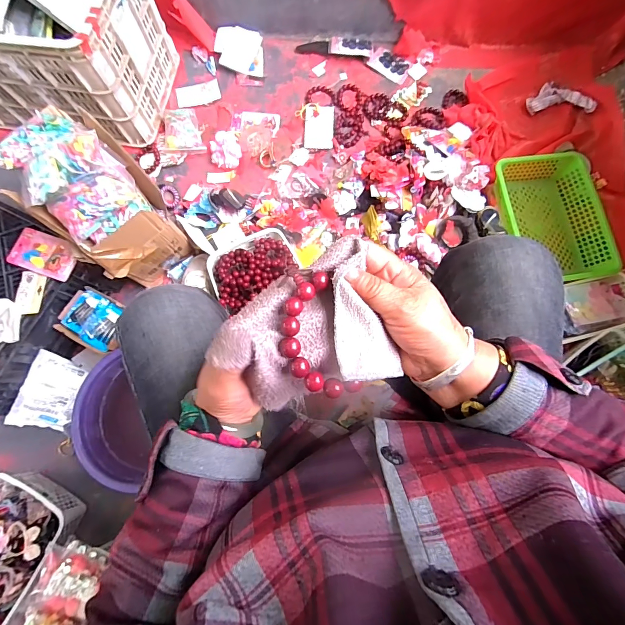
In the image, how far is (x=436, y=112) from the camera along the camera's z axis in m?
0.986

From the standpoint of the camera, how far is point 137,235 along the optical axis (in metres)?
0.661

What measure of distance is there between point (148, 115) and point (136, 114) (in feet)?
0.160

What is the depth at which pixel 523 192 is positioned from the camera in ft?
3.023

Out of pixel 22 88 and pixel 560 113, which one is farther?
pixel 560 113

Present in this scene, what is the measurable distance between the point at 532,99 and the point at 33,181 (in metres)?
1.259

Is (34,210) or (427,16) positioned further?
(427,16)

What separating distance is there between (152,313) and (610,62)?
1496 millimetres

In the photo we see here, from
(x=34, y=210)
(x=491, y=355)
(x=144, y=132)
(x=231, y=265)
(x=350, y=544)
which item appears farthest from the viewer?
(x=144, y=132)

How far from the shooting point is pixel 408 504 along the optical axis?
21.5 cm

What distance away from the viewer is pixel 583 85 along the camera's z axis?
996 mm

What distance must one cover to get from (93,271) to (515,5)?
1342mm

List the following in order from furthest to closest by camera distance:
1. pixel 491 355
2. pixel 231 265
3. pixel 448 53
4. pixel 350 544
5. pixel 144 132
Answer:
pixel 448 53 > pixel 144 132 > pixel 231 265 > pixel 491 355 > pixel 350 544

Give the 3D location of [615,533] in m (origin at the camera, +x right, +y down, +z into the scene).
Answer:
(0.161, 0.117, 0.182)

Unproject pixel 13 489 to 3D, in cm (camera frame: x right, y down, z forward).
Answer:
(-61.5, 36.2, 70.8)

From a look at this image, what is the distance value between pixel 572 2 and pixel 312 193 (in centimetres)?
91.3

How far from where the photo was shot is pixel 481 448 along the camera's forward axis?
0.809ft

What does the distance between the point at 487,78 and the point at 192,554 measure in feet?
4.413

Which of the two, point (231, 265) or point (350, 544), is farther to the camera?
point (231, 265)

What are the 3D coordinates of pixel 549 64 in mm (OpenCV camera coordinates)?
(728, -763, 1024)

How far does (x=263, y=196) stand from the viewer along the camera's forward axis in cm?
91.6

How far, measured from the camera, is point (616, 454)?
0.256m

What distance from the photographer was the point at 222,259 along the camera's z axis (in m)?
0.771
